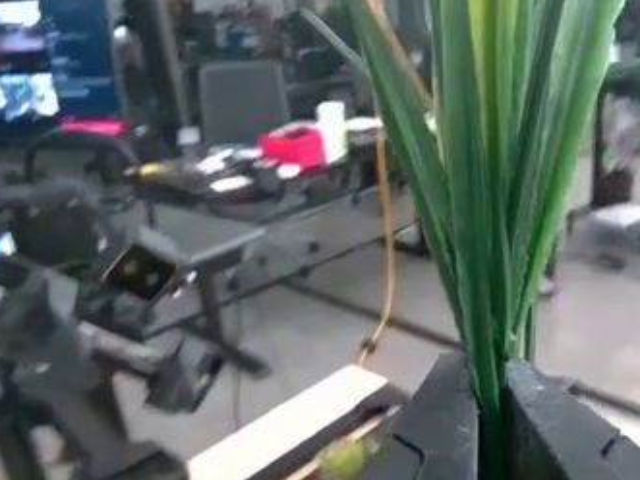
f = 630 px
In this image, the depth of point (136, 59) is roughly 382 cm.
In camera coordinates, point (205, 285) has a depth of 290 cm.
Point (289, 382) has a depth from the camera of 260 cm.
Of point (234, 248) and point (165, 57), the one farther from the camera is point (165, 57).
